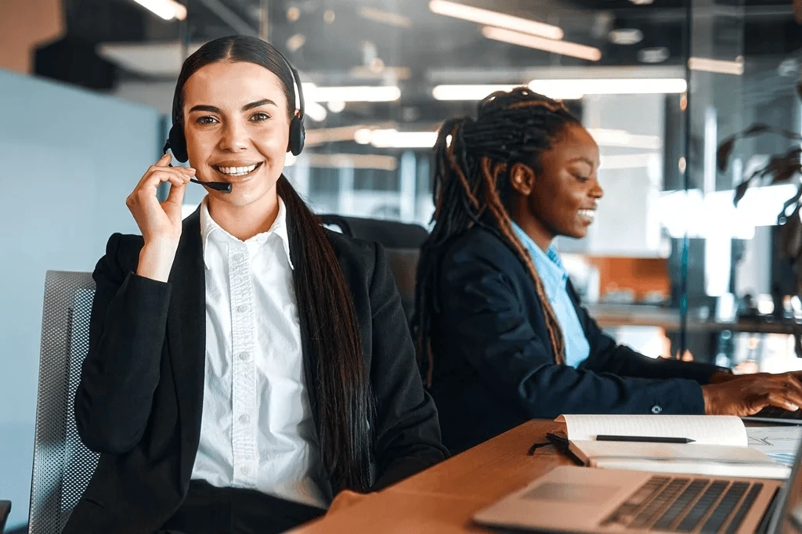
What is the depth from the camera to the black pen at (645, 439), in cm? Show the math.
Opposite edges: (595, 437), (695, 441)
Physical span parallel to the image plane ≈ 14.0 cm
Apparent span = √((695 - 595)² + (441 - 437)²) = 100 px
Focal length ≈ 900 px
Depth = focal length · physical span / apparent span = 900 · 14.0 / 100 = 126.0 cm
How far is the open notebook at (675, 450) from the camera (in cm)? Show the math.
Opposite edges: (566, 432), (774, 444)
Physical span parallel to the image plane ≈ 27.5 cm
Apparent span = √((774 - 566)² + (444 - 432)²) = 208 px
Depth = focal length · physical span / apparent span = 900 · 27.5 / 208 = 119.0 cm
